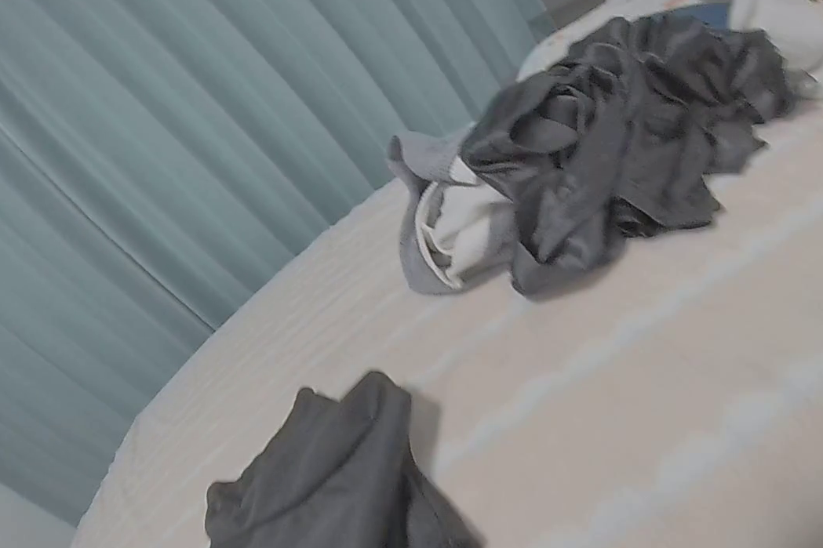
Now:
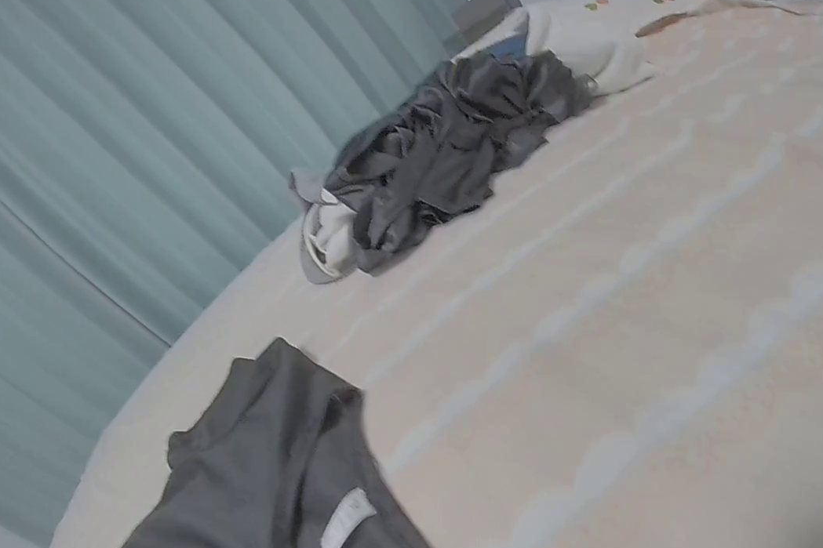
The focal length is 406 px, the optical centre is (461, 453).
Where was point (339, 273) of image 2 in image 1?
[462, 283]
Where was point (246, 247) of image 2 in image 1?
[303, 230]
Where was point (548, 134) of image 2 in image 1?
[762, 135]
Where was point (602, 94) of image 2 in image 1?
[813, 98]
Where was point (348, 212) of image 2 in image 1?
[498, 199]
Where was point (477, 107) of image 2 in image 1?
[669, 83]
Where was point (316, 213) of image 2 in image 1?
[436, 195]
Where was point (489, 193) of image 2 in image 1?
[717, 205]
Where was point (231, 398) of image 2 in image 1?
[305, 467]
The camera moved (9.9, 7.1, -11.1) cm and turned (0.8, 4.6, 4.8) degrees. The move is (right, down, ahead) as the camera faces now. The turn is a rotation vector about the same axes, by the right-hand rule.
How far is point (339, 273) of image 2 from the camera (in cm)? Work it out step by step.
Same point in image 1: (462, 283)
Lens distortion: too large to triangulate
Depth ≈ 40.2 cm
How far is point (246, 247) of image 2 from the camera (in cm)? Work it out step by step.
Same point in image 1: (303, 230)
Lens distortion: too large to triangulate
Depth ≈ 130.5 cm
